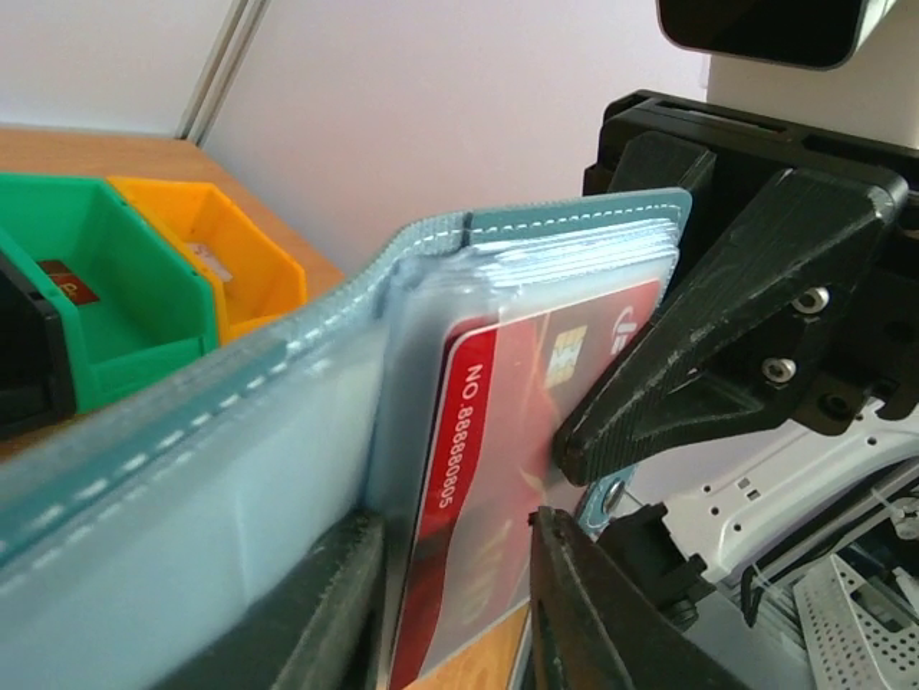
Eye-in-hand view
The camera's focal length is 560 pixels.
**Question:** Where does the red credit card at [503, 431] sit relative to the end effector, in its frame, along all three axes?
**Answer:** 7 mm to the right, 20 mm up and 4 mm forward

